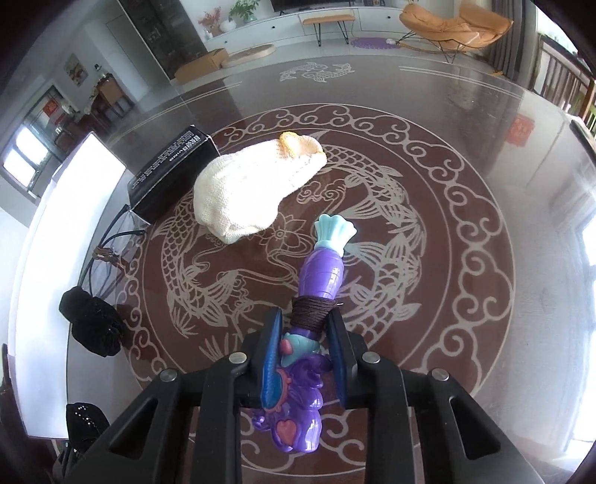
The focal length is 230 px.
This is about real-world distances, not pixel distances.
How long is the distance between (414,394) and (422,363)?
2.05 inches

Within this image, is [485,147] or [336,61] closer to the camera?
[485,147]

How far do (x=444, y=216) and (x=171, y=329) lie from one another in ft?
0.700

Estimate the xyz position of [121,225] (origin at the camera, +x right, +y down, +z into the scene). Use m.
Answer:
(-0.218, -0.036, 0.210)

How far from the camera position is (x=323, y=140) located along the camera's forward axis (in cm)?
18.4

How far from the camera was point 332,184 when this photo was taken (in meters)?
0.163

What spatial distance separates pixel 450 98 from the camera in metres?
0.181

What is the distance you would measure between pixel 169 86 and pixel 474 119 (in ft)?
12.076

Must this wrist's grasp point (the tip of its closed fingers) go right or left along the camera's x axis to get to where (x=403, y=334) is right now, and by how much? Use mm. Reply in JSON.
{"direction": "right", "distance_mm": 55}

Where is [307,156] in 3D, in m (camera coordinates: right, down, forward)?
(0.003, -0.070, 0.151)

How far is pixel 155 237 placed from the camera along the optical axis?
18.8 cm

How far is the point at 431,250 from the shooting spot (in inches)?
5.01

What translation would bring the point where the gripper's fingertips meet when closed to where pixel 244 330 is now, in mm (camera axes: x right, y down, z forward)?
(-38, 11, 6)

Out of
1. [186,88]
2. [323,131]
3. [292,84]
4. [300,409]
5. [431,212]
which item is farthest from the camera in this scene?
[186,88]

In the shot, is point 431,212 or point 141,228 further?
point 141,228

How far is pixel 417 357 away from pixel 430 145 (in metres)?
0.168

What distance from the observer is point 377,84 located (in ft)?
0.691

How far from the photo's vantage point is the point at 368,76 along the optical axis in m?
0.224

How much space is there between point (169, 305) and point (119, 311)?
3.06 inches

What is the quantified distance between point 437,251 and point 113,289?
0.295 m

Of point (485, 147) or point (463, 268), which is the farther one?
point (485, 147)

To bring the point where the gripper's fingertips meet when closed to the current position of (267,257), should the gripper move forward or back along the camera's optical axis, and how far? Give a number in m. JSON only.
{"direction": "forward", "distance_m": 0.022}

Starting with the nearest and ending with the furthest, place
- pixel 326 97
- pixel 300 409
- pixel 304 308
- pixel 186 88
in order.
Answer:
pixel 300 409 < pixel 304 308 < pixel 326 97 < pixel 186 88

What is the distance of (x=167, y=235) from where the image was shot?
0.603ft

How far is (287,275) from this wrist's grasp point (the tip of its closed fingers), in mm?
30

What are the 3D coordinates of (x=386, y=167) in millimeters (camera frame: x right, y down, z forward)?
(64, -68, 158)

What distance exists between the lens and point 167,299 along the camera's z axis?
0.158m
